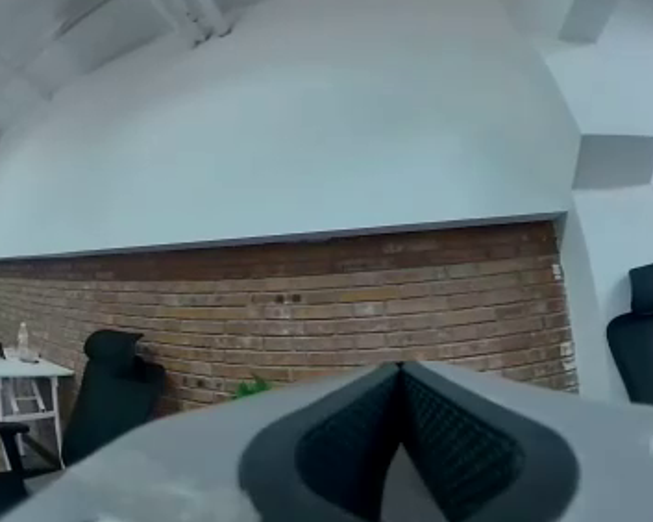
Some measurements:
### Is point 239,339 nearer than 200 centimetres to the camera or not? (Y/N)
Y.

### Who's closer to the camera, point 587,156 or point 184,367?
point 587,156

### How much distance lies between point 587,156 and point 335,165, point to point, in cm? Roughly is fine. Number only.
91

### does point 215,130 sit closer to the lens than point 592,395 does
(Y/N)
N.

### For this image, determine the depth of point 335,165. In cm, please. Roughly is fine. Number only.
102

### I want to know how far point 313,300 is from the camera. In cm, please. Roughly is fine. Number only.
109

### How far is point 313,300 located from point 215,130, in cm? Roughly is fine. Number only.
91

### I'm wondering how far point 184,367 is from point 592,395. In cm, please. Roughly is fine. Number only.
158

